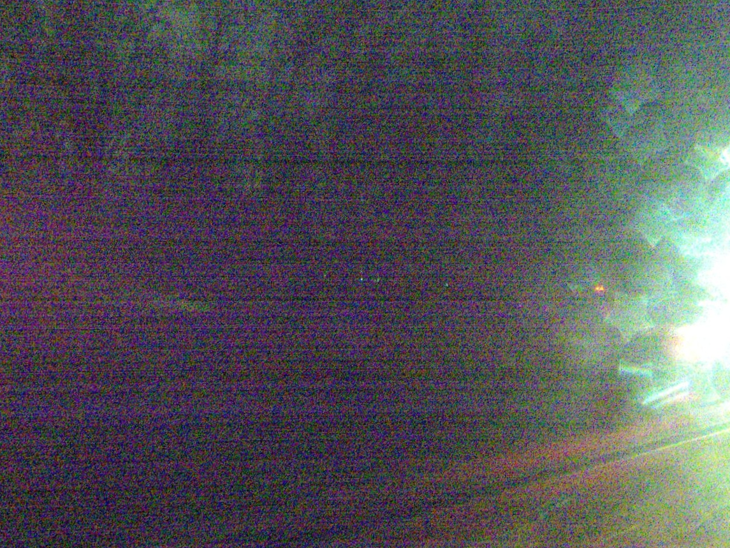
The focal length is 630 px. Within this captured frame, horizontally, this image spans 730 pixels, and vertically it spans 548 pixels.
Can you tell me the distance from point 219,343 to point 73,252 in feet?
4.05

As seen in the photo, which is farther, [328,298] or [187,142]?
[187,142]

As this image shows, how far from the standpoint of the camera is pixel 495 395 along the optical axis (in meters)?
10.0

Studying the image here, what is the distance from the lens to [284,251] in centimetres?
568

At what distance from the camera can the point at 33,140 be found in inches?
167

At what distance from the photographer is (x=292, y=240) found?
4934mm

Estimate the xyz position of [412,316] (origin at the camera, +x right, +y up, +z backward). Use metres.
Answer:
(0.46, -0.38, -5.89)

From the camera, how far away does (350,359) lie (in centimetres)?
524

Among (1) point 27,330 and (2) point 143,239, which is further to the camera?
(2) point 143,239

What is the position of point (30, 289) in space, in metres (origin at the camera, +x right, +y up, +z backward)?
(-1.96, -0.10, -3.94)

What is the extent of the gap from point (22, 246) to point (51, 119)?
79cm

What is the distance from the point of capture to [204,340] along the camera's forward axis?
505 cm

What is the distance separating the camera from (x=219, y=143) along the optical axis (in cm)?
653

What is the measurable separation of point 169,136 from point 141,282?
1.46m

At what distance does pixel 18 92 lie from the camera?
13.1 feet

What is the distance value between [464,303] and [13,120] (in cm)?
403

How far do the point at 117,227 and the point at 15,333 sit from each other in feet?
2.93

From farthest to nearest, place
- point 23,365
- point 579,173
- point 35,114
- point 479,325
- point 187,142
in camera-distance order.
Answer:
point 579,173, point 479,325, point 187,142, point 35,114, point 23,365

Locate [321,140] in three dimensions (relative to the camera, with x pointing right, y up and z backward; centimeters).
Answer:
(-35, 106, -535)

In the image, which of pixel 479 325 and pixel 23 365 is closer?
pixel 23 365

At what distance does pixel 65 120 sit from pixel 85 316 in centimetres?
130

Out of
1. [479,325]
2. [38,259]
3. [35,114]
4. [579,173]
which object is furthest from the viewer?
[579,173]

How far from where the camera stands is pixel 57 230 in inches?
151
